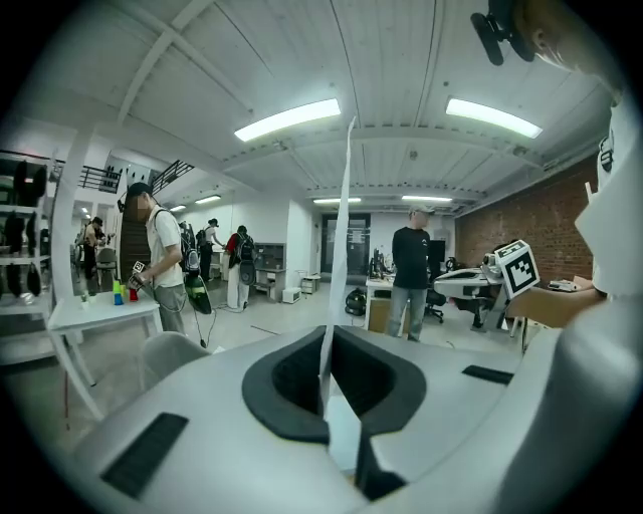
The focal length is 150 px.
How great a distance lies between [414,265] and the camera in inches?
55.85

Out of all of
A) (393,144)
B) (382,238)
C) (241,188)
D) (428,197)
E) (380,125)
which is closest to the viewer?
(380,125)

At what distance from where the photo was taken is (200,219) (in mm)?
4176

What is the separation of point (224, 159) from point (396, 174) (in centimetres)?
351.8

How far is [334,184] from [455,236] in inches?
181.55

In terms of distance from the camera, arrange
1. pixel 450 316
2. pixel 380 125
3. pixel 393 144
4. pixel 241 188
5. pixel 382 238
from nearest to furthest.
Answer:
pixel 380 125 < pixel 393 144 < pixel 450 316 < pixel 241 188 < pixel 382 238

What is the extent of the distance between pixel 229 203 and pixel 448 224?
719.1 centimetres

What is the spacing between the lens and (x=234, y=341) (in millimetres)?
1609

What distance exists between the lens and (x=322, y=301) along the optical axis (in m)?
3.416

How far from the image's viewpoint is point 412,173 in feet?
9.000

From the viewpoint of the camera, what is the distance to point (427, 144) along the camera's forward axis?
1781 millimetres

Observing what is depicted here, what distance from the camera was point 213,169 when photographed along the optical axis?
223.9cm

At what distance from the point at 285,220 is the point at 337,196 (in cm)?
147.8

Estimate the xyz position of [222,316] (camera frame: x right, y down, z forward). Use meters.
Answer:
(-1.719, 1.066, 2.188)

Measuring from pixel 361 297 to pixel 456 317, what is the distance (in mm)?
2056

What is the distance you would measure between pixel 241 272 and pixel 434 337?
334.7cm

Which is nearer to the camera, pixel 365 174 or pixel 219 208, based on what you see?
pixel 365 174

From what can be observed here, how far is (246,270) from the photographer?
102.00 inches

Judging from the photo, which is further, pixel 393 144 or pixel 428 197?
pixel 428 197

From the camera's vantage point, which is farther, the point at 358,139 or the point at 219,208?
the point at 219,208

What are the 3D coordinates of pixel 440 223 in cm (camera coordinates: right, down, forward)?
(409.4, -108.4, 451.2)

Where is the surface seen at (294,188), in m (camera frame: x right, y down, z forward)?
(-0.735, -1.673, 3.624)

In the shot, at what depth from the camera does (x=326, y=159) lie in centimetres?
254.8
